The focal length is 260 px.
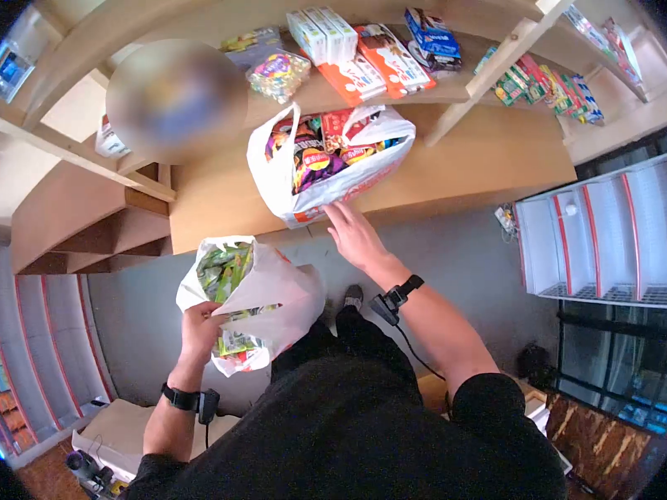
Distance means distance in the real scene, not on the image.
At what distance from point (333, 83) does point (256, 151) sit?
22.6 cm

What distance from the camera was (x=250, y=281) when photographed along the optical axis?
53.3cm

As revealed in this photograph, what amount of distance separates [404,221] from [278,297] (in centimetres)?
188.8

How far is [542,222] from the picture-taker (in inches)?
57.00

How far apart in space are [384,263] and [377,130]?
27.1cm

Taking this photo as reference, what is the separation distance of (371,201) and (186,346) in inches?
30.73

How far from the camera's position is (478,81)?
0.441 meters

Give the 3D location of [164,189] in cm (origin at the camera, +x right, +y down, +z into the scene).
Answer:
(-57.7, -20.4, 71.6)

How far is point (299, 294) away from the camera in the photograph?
1.931 ft

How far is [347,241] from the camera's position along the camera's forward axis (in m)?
0.485

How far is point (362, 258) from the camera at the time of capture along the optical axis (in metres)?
0.482

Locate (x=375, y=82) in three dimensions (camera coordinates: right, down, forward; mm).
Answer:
(91, -364, 463)

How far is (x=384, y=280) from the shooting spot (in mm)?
478

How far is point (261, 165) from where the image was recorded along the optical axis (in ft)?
1.679

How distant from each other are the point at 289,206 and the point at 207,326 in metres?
0.297

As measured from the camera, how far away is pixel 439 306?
414 millimetres

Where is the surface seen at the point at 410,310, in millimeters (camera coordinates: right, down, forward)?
(141, 111, 449)
